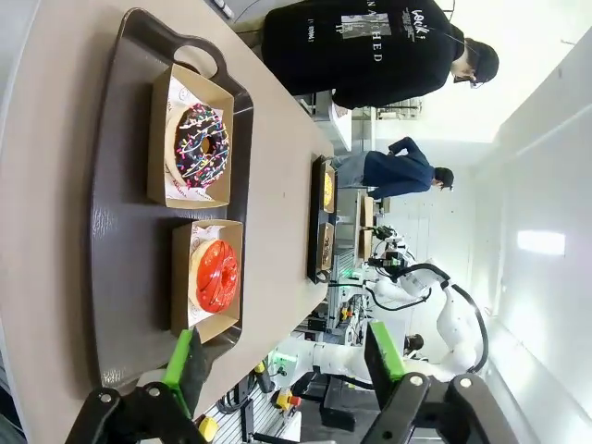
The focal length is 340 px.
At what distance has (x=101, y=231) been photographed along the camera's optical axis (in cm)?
27.4

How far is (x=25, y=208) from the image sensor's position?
19.7 cm

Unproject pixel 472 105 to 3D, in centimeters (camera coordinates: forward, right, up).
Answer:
(418.6, 266.0, 179.5)

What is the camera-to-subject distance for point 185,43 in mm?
313

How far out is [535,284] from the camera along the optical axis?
265.4 centimetres

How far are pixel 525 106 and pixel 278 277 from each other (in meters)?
3.76

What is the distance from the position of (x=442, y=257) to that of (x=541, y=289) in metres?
2.08

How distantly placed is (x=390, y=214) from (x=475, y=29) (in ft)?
10.53

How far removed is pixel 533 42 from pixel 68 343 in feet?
16.05

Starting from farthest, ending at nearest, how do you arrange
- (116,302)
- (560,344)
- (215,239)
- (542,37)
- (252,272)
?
(542,37) → (560,344) → (252,272) → (215,239) → (116,302)

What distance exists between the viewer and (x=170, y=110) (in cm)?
33.8

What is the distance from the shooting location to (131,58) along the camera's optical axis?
282 millimetres

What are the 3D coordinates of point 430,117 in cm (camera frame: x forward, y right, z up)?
(441.5, 204.3, 161.1)

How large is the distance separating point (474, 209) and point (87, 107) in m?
5.13

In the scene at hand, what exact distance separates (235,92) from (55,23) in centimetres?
29.0

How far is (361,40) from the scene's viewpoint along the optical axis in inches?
33.28

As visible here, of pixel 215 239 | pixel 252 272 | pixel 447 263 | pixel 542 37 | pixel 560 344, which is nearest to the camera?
pixel 215 239

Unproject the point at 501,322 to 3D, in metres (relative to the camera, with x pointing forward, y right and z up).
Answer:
(3.398, 2.562, -1.133)

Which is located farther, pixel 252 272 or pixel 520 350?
pixel 520 350

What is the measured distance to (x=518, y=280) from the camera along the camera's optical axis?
3.09 m

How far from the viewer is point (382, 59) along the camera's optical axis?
0.86m

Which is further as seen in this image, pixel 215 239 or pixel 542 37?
pixel 542 37
